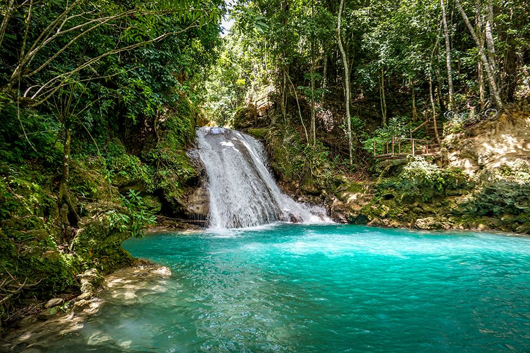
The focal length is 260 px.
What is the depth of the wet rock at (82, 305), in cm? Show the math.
Opposite edges: (73, 305), (89, 303)
Actual size ≈ 22.2 cm
Size in pixels = √((89 − 73)² + (305 − 303)²) = 16 px
Distance from the camera = focal length × actual size / size in pixels = 260 × 22.2 / 16 = 360.8 cm
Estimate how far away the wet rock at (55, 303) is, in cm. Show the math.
Opposite edges: (44, 306), (63, 299)
Actual size ≈ 26.4 cm
Size in pixels = √((63 − 44)² + (306 − 299)²) = 20 px
Distance from the camera = focal length × actual size / size in pixels = 260 × 26.4 / 20 = 343.2 cm
